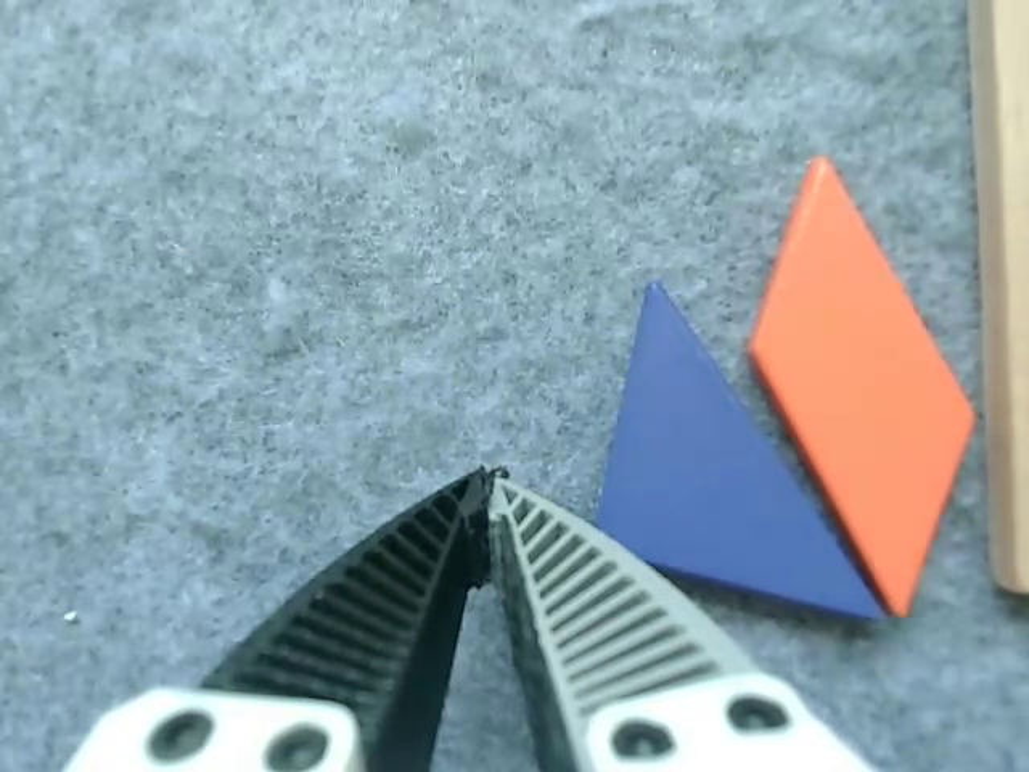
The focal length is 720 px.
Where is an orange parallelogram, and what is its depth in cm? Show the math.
Pixel: (870, 398)
Endpoints: (789, 426), (936, 346)
Span in the image = sqrt((936 - 789)^2 + (426 - 346)^2) = 167 px
Physical span: about 2.5 cm
Distance from the camera = focal length * physical span / span in the image = 720 * 2.5 / 167 = 10.8 cm
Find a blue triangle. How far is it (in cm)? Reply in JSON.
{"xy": [701, 497], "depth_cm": 11.7}
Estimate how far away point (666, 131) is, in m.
0.130
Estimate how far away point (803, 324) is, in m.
0.117
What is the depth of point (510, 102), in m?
0.135
